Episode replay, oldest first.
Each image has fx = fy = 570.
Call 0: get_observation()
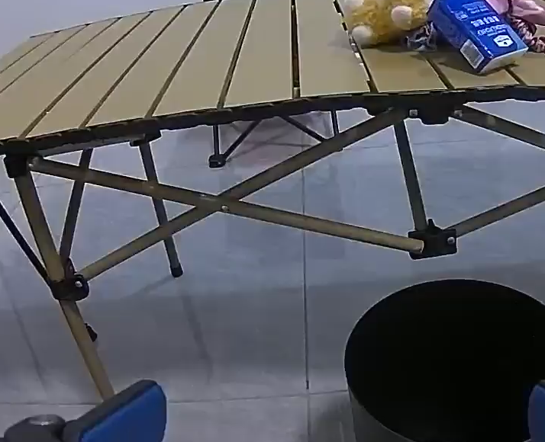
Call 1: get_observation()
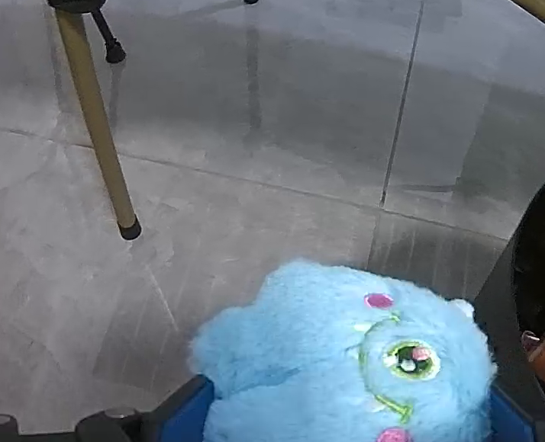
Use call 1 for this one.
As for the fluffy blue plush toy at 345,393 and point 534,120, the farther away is point 534,120.
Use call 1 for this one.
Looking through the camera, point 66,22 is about 35.7 cm away.
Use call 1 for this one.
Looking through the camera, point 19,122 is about 68.2 cm away.
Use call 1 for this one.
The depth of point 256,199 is 61.0 cm.
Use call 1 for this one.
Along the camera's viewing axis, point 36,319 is 53.5 cm out.
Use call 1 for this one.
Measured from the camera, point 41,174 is 63.5 cm away.
